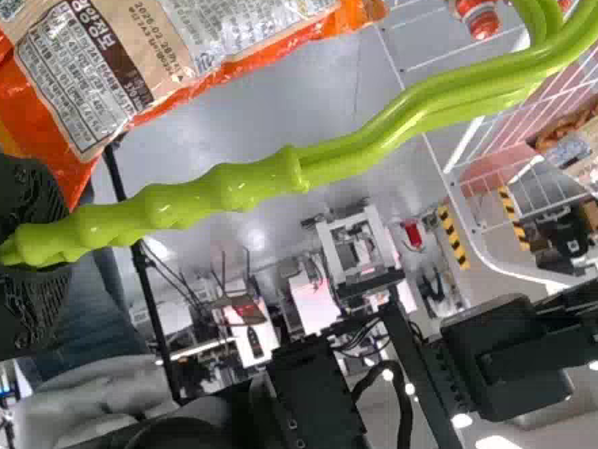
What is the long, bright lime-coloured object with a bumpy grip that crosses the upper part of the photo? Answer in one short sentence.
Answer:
It is a green handle, like that of a shopping basket.
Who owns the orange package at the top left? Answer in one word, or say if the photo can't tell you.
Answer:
Unknown
Range to the orange snack bag at <160, 33> in millimetres?
Answer:
199 mm.
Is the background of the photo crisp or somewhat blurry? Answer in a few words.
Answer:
Somewhat blurry
I want to know how far the spot at <223, 19> is from the orange snack bag at <160, 33>. [millimetres]
Answer:
26 mm.
the spot at <91, 60> further than 300 mm from cam
Write 1 for yes and 0 for no.
Answer:
0
